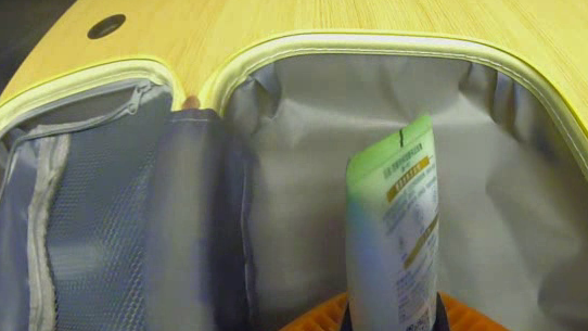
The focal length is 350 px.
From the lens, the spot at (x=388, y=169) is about 3.7in away.
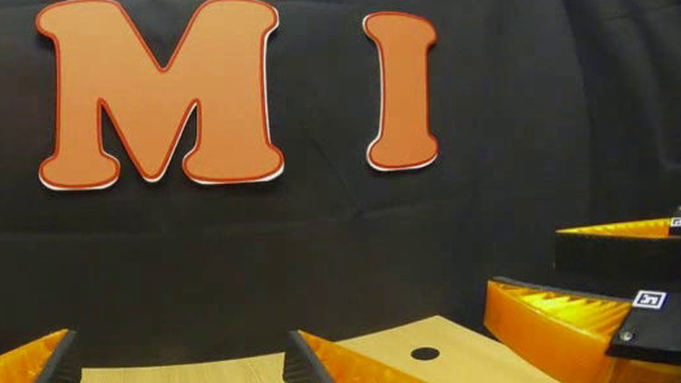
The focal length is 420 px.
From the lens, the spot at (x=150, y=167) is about 21.7in away.
